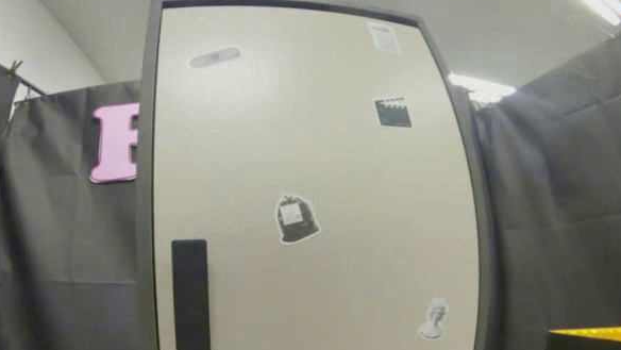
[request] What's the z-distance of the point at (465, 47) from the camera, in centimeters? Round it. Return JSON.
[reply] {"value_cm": 262}
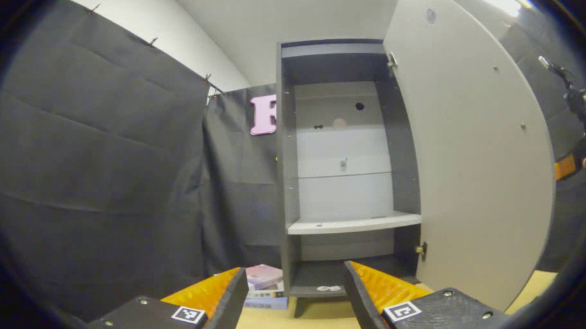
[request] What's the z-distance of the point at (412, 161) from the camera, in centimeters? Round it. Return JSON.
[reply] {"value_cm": 53}
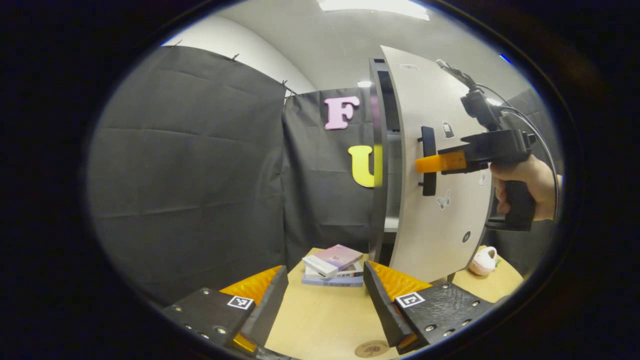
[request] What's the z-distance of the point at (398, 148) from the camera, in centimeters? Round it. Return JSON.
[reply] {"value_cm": 66}
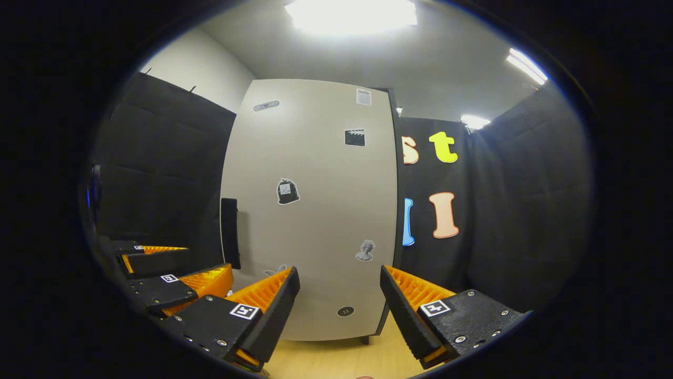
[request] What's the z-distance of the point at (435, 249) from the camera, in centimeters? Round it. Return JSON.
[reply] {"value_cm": 78}
